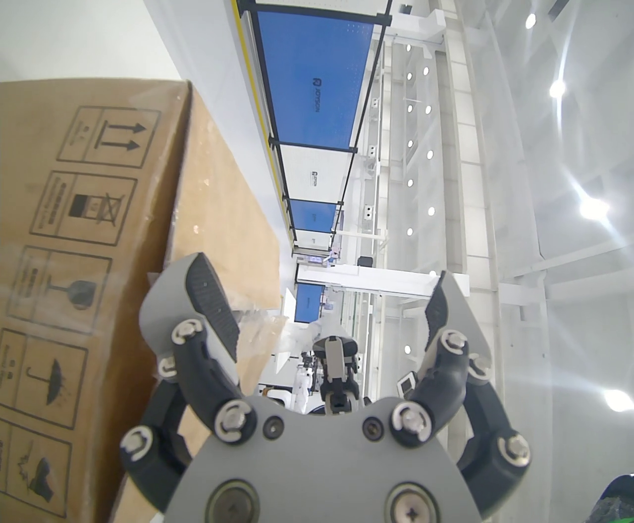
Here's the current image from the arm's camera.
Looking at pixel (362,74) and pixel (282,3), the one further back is pixel (362,74).
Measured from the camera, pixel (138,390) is 106 mm away.
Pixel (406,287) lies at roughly 7146 mm from the camera.
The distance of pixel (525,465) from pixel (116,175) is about 184 mm.
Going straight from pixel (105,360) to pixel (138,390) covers 26 mm.
